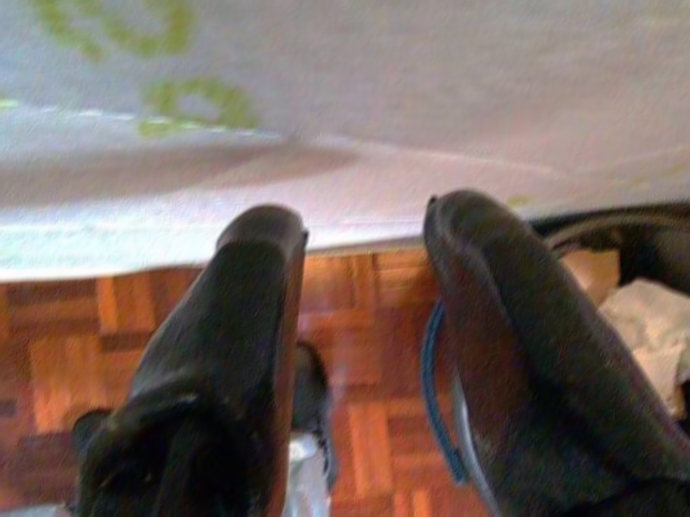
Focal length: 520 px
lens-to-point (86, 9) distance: 0.064 metres.
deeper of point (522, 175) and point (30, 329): Point (30, 329).
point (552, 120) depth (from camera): 0.118 metres.
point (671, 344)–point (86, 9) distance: 0.551 metres.
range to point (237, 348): 0.064 metres.
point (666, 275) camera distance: 0.490 metres.
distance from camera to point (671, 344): 0.482 metres.
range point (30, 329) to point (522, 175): 0.720 metres.
